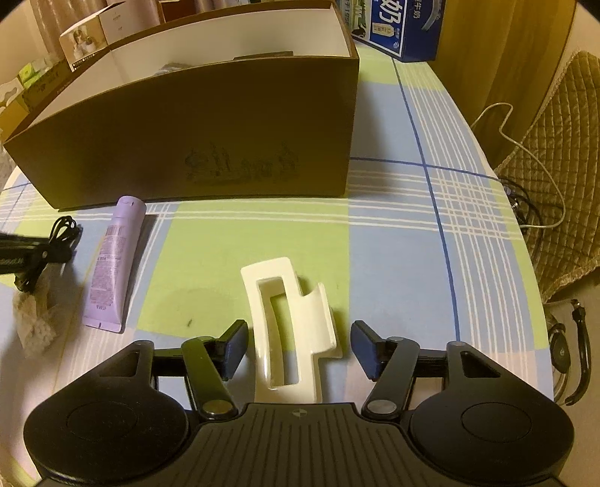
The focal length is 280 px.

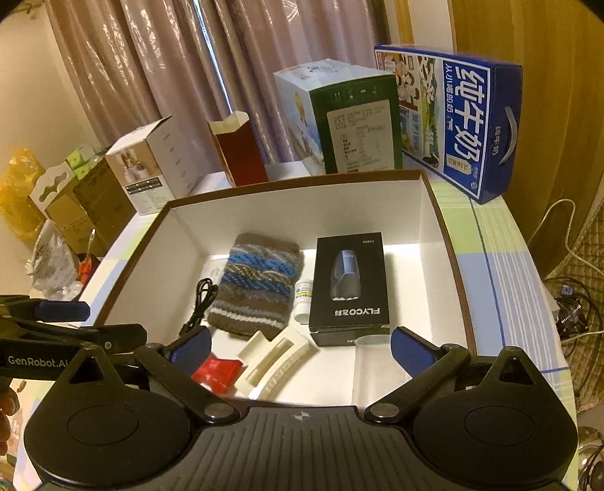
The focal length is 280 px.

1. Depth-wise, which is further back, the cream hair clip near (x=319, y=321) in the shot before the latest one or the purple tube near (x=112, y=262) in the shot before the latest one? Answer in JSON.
{"result": "purple tube"}
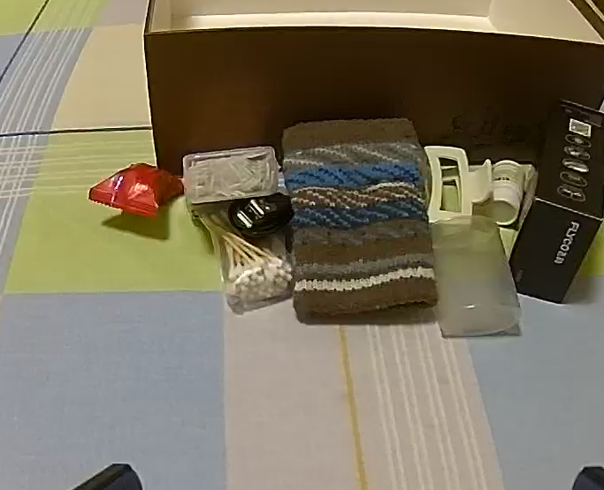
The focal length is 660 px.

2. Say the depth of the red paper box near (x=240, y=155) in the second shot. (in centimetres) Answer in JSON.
{"result_cm": 47.3}
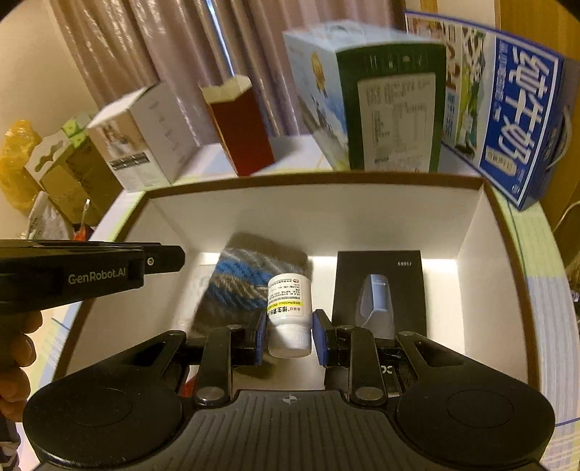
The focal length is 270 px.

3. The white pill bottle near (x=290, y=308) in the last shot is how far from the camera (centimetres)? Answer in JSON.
{"result_cm": 13.1}
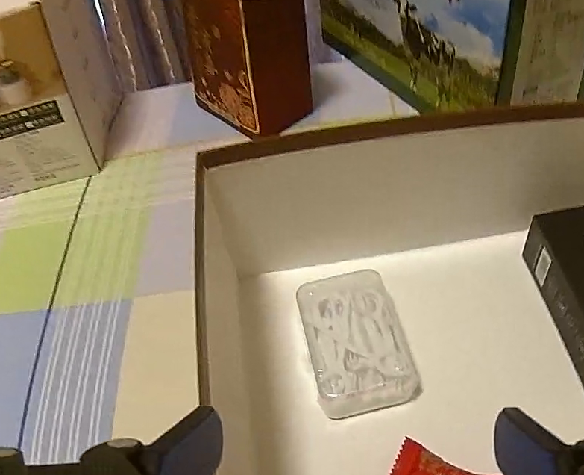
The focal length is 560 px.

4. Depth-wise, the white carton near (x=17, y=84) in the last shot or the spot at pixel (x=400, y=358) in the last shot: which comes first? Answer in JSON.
{"result": "spot at pixel (x=400, y=358) in the last shot"}
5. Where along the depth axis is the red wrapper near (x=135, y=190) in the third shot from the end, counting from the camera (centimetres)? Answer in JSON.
{"result_cm": 42.2}
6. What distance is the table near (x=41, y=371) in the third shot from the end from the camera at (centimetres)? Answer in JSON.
{"result_cm": 35.8}
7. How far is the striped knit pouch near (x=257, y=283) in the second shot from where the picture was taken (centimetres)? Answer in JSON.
{"result_cm": 33.2}
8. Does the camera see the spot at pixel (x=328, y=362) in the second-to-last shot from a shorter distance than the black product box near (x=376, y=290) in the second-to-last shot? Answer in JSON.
{"result": true}
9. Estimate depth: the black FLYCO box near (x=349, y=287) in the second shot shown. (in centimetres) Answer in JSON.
{"result_cm": 28.4}
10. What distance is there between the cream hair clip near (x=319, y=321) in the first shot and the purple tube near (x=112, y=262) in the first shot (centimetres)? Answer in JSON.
{"result_cm": 16.2}
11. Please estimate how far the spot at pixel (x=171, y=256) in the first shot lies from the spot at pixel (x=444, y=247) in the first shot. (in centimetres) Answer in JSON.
{"result_cm": 21.0}
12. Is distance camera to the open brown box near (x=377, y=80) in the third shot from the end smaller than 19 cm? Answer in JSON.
{"result": false}
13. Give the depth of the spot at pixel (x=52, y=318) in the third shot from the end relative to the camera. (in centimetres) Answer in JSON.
{"result_cm": 38.5}
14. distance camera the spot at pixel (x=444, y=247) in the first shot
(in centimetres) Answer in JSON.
{"result_cm": 19.4}
